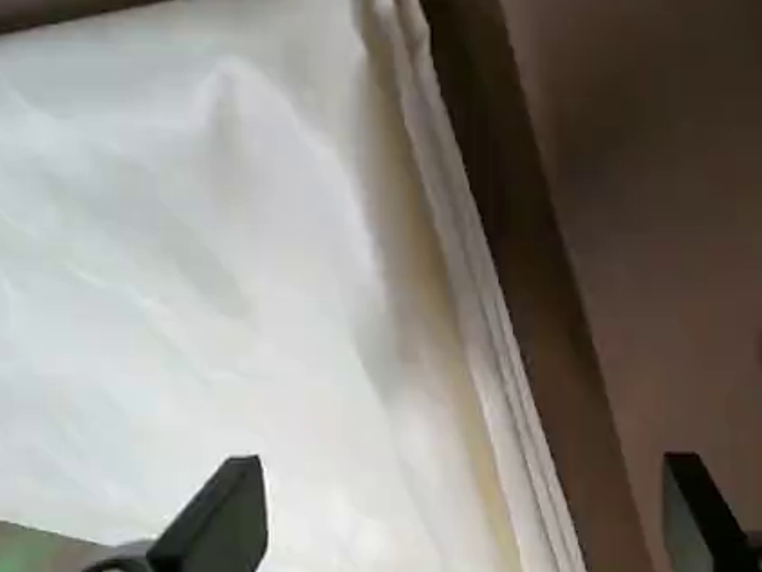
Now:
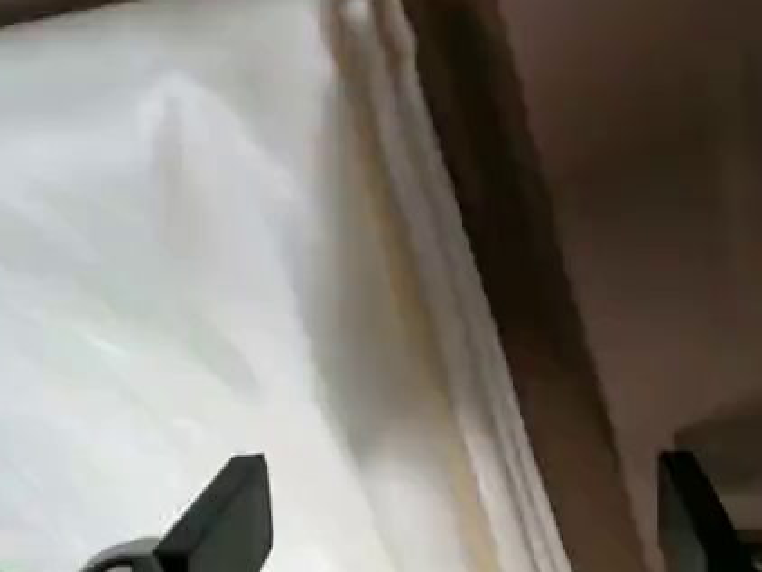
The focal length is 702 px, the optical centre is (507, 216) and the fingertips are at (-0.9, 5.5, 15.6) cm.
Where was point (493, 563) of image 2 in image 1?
[498, 492]
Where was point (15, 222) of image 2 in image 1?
[76, 191]
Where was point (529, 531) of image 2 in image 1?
[529, 465]
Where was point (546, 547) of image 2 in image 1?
[543, 477]
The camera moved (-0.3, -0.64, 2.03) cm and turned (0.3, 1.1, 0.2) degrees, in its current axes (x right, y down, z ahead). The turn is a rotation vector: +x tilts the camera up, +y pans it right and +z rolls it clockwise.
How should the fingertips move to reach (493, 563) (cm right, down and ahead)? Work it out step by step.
Match in image 1: (498, 492)
Lens distortion: small
Without the rotation = (498, 492) rotated by (-0.3, -1.1, -0.2) degrees = (485, 496)
Parallax in y = 496 - 563 = -67 px
Pixels from centre = 496 - 216 = 280 px
Depth = (focal length * move down - pixels from centre * move ahead) / parallax = (702 * (-0.64) - 280 * 2.03) / (-67) = (-449.28 - 568.4) / (-67) = -1017.68 / (-67) = 15.2 cm
Right of the camera = (x - centre x) * depth / focal length = (493 - 507) * 15.2 / 702 = -0.3 cm
Down from the camera = (y - centre y) * depth / focal length = (563 - 216) * 15.2 / 702 = 7.5 cm
Offset = (right, down, depth) - fingertips = (-0.3, 7.5, 15.2) - (-0.9, 5.5, 15.6) = (0.6, 2.0, -0.4) cm
Between the fingers? no
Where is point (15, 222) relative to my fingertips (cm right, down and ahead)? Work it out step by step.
Match in image 1: (76, 191)
Lens distortion: small
Without the rotation = (76, 191) rotated by (-0.3, -1.1, -0.2) degrees = (57, 196)
Parallax in x = 57 - 15 = 42 px
Pixels from centre = 57 - 507 = -450 px
Depth = (focal length * move right - pixels from centre * move ahead) / parallax = (702 * (-0.3) - (-450) * 2.03) / 42 = (-210.6 - (-913.5)) / 42 = 702.9 / 42 = 16.7 cm
Right of the camera ≈ -11.9 cm
Down from the camera ≈ 0.2 cm
Offset = (right, down, depth) - fingertips = (-11.9, 0.2, 16.7) - (-0.9, 5.5, 15.6) = (-11.0, -5.3, 1.1) cm
Between the fingers? no
